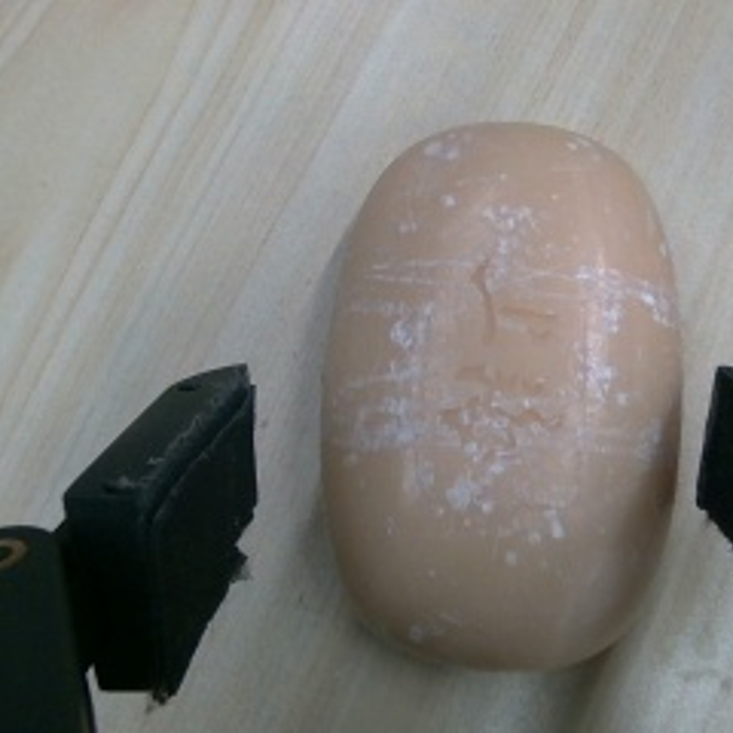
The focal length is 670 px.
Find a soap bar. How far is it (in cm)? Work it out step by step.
Position in the image: (505, 364)
Endpoints: (500, 123), (500, 667)
Apparent span = 667 - 123 = 544 px
Real span ≈ 8.8 cm
Depth = focal length × real span / apparent span = 670 × 8.8 / 544 = 10.8 cm
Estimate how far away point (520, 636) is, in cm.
9.6
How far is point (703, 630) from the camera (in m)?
0.116
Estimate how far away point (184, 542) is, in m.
0.072
